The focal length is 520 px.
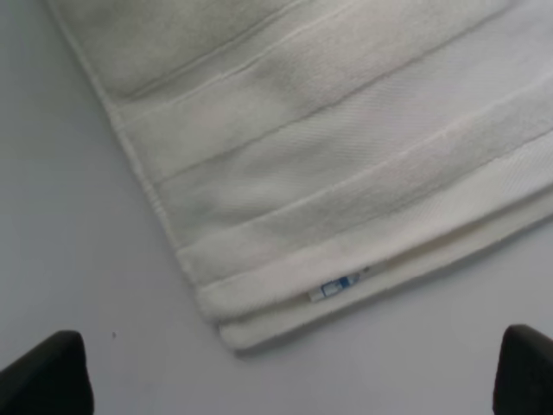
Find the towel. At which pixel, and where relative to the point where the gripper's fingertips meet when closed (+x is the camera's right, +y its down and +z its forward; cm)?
[346,156], offset (2.4, -5.3, 9.1)

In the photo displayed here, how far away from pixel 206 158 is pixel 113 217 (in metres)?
0.051

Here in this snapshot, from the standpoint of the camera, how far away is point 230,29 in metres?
0.212

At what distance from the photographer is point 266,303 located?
22.0 cm

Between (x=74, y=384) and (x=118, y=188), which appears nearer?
(x=74, y=384)

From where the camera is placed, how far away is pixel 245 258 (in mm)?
221

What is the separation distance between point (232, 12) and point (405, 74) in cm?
7.3

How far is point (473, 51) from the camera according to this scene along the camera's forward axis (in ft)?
0.659

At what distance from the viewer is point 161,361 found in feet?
0.774

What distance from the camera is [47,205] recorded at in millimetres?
235

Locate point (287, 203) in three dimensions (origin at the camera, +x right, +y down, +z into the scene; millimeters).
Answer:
(5, -3, 216)

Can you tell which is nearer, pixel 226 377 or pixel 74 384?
pixel 74 384

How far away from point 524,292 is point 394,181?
6.8cm

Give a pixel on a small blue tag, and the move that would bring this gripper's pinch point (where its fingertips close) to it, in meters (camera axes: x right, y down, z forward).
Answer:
[337, 284], offset (0.021, 0.000, 0.098)

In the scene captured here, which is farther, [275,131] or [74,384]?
[275,131]

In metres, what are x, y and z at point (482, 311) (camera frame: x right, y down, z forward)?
(0.084, 0.041, 0.214)

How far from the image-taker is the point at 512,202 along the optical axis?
0.205m

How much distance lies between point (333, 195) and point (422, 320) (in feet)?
0.210

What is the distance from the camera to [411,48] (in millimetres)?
204
